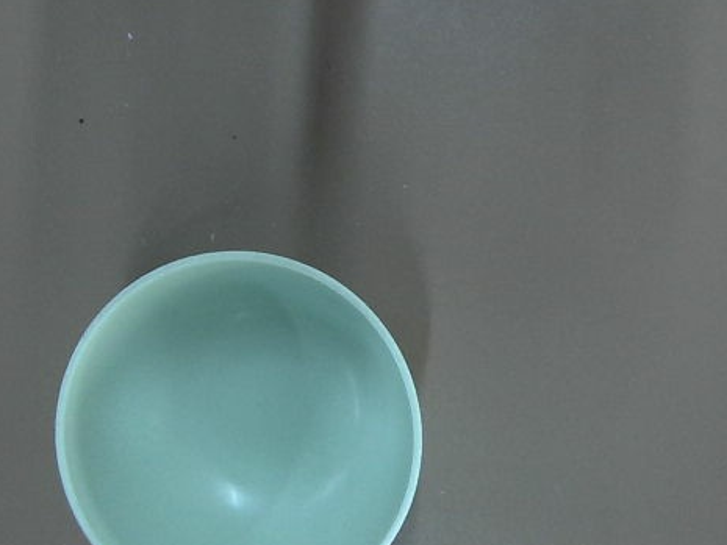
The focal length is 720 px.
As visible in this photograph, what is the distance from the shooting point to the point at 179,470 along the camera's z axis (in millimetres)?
317

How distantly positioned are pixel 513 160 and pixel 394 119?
5.4 cm

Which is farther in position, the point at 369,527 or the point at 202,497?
the point at 202,497

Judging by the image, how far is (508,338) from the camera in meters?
0.309

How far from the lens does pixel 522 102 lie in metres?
0.307

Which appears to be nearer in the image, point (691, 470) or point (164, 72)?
point (691, 470)

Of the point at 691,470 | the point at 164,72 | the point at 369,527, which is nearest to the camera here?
the point at 369,527

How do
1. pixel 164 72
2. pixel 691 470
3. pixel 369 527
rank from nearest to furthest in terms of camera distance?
1. pixel 369 527
2. pixel 691 470
3. pixel 164 72

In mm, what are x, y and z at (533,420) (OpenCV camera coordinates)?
(73, 64, 309)

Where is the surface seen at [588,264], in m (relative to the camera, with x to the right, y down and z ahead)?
(0.096, -0.003, 0.305)

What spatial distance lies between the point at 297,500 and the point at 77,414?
3.90 inches

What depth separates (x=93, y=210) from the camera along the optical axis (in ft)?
1.077

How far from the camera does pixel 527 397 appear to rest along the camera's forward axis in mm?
309

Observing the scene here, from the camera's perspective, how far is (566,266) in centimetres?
30.6

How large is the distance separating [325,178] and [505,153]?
0.079 metres

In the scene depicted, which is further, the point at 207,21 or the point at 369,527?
the point at 207,21

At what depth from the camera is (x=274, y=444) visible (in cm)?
32.0

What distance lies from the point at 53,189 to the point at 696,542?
0.320 meters

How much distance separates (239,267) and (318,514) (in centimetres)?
11.3

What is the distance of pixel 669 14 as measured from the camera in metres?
0.299

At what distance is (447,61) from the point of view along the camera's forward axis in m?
0.310

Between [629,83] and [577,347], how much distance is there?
114 millimetres

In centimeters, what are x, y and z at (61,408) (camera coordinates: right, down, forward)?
(-11.2, 5.0, 27.3)
